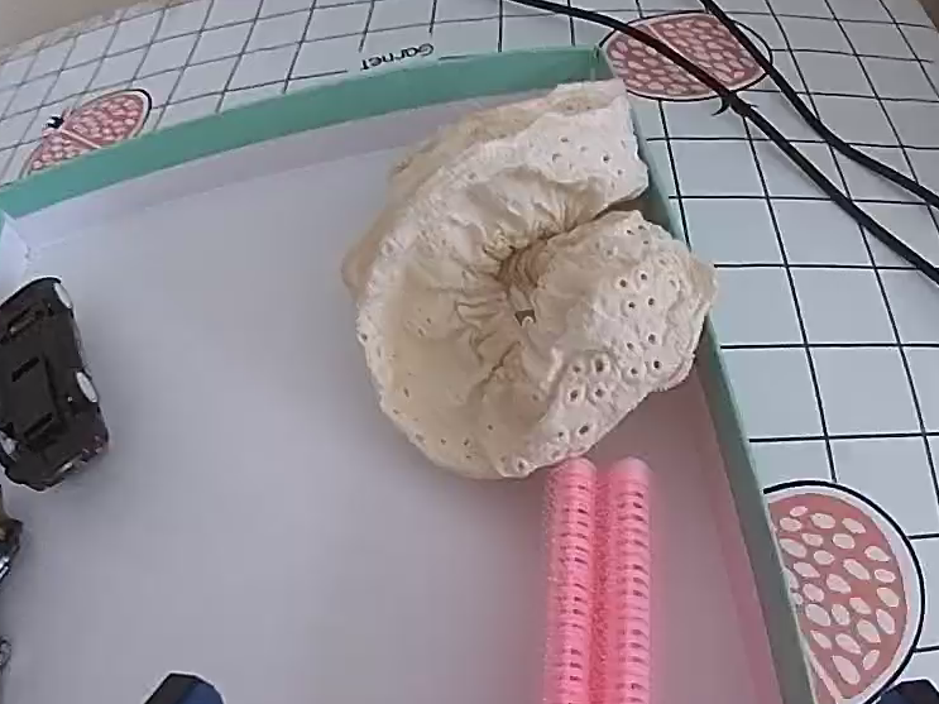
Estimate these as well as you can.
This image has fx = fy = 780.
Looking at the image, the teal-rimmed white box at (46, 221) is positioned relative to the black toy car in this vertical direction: up.
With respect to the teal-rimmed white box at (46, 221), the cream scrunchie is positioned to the right in the frame.
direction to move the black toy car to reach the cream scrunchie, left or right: right
